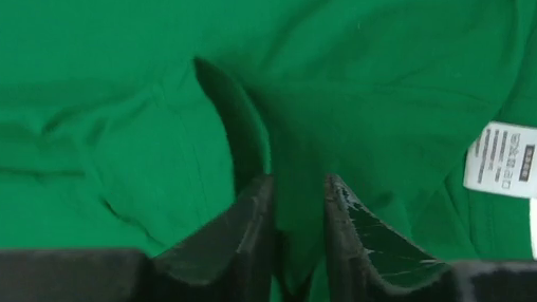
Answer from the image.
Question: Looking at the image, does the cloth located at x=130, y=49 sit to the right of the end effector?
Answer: No.

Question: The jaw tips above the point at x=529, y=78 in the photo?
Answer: No.

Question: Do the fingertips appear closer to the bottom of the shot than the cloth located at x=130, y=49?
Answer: Yes.

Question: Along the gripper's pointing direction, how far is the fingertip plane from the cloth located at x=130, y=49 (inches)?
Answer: 3.7 inches.

